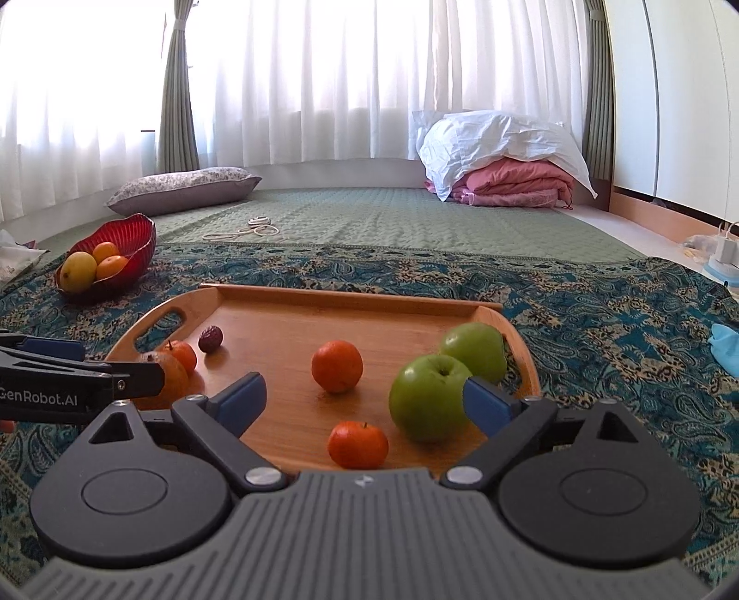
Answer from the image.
Camera distance of the spot at (348, 460), in metres?
0.18 m
Quick one: depth of the spot at (321, 41), in metres?
1.36 m
At which pixel can you see a large orange, and how far away, in metres? It may not be in the frame, in which case answer "can't see it".
(173, 369), 0.22 m
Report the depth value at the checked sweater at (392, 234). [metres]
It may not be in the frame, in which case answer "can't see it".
can't see it
